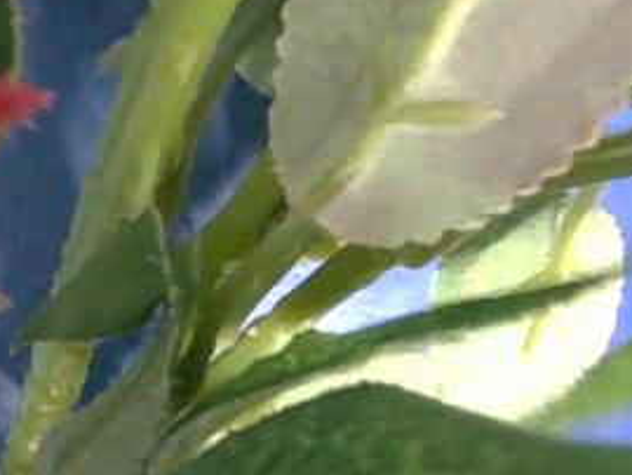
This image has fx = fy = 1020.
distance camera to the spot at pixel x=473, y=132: 9 centimeters
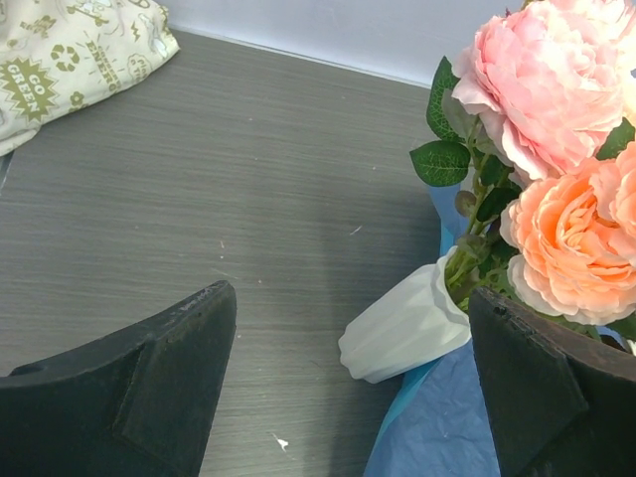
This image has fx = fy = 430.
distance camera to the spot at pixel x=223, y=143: 62 centimeters
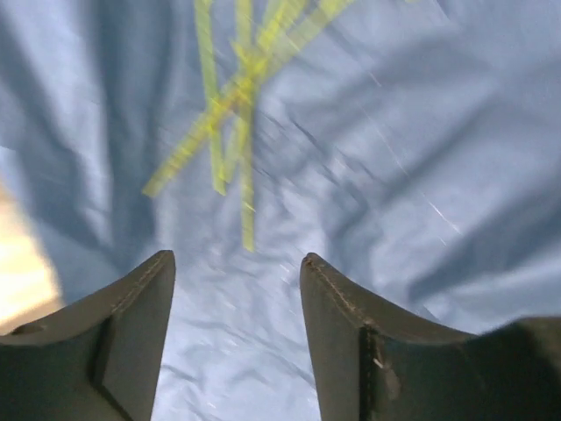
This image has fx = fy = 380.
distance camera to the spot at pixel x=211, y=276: 40 centimeters
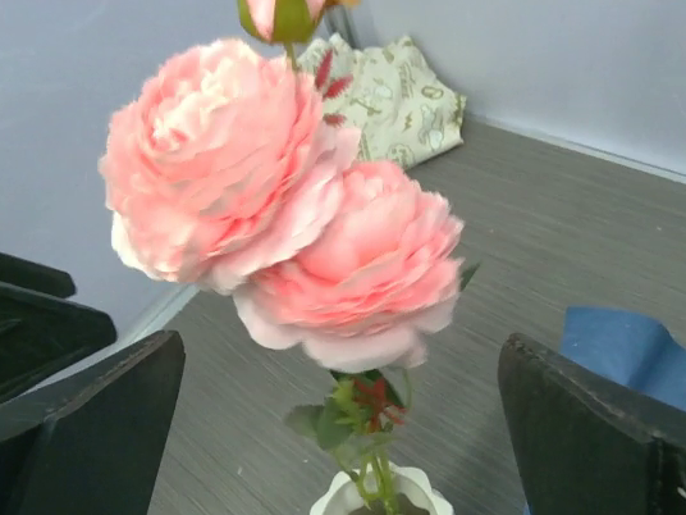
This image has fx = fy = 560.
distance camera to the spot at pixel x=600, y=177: 65 centimeters
